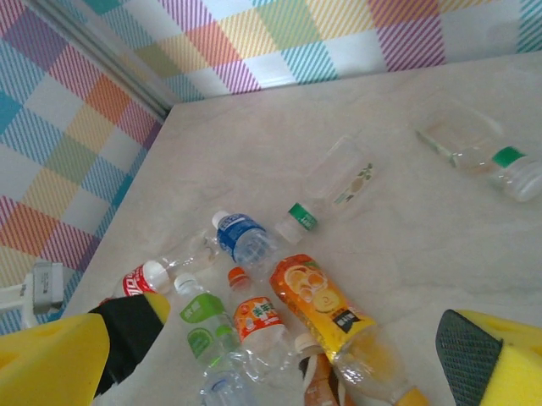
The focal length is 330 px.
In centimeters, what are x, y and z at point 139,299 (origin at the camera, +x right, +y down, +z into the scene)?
(-11.5, 8.7, 29.9)

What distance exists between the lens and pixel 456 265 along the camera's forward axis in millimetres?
364

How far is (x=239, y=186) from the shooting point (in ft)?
1.96

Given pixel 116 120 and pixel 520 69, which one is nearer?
pixel 520 69

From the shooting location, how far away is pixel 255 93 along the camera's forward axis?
71.1 centimetres

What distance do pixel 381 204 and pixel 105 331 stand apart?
1.329ft

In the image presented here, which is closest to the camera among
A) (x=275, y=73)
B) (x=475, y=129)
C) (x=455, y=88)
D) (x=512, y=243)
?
(x=512, y=243)

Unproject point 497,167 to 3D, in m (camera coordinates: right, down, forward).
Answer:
(0.244, -0.038, 0.348)

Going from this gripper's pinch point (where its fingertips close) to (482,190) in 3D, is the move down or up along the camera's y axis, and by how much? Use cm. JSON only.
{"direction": "up", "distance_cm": 5.1}

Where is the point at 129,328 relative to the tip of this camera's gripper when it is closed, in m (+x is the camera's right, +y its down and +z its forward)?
(-0.118, 0.071, 0.188)

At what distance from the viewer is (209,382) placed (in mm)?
397

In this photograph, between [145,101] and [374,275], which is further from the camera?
[145,101]

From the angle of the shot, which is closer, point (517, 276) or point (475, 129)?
point (517, 276)

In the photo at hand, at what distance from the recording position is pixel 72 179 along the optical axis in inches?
29.48

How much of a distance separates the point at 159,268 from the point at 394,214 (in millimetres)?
365

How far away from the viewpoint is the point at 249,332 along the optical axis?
0.39m

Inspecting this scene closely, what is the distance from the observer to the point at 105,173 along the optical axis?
2.661ft

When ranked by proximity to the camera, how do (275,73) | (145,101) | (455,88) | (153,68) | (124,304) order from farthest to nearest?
(145,101) → (153,68) → (275,73) → (455,88) → (124,304)

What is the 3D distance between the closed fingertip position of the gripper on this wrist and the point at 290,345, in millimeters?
318

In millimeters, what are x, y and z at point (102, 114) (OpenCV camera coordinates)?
(-395, -215, 792)

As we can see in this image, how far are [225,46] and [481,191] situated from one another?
0.50 meters

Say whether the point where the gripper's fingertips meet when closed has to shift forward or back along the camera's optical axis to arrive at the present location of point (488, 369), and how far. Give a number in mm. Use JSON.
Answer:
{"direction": "back", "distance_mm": 19}

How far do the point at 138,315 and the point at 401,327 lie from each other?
27.3 cm

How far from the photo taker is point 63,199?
735mm

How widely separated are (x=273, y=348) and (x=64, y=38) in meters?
0.77

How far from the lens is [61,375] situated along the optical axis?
74mm

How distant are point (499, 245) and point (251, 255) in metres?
0.28
